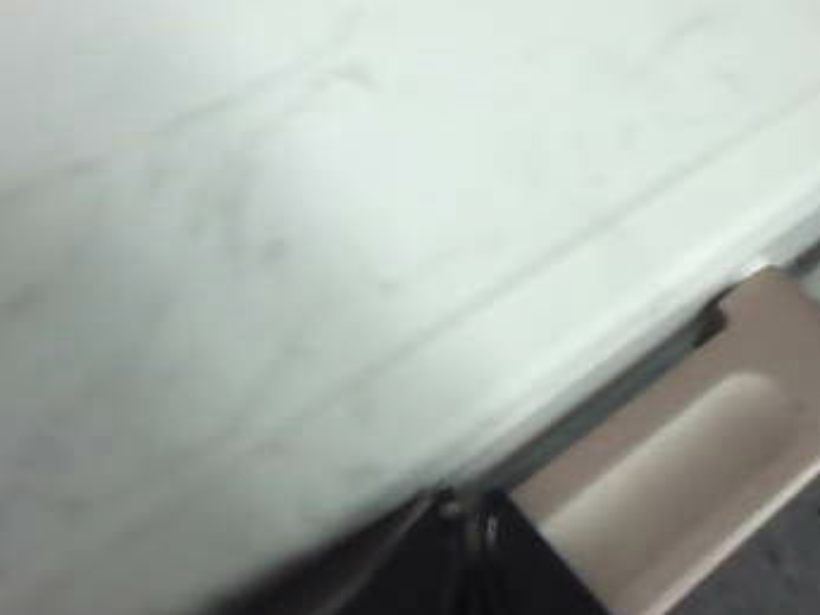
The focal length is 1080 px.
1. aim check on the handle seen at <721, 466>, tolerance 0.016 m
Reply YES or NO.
NO
